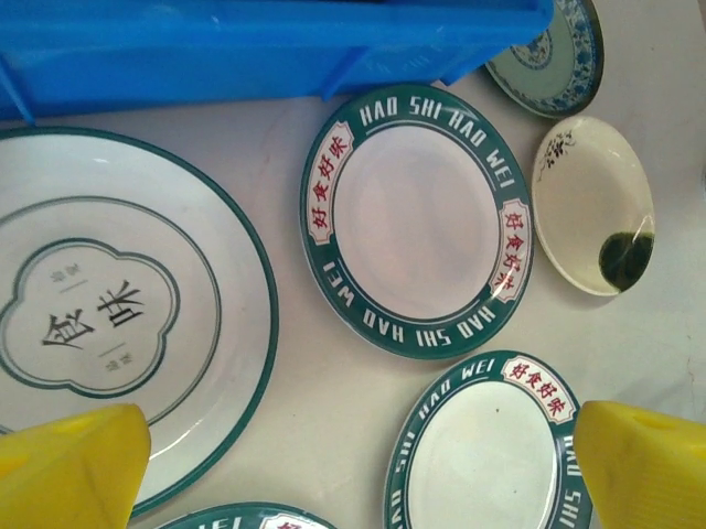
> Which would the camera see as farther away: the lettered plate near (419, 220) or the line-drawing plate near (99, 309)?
The lettered plate.
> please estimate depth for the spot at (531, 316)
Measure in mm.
~335 millimeters.
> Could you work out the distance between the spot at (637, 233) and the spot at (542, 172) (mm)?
~117 millimeters.
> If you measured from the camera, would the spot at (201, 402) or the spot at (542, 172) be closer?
The spot at (201, 402).
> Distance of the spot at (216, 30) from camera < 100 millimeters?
No.
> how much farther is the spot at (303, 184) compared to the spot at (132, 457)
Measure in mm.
~158 millimeters.
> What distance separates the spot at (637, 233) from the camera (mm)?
~384 millimeters.
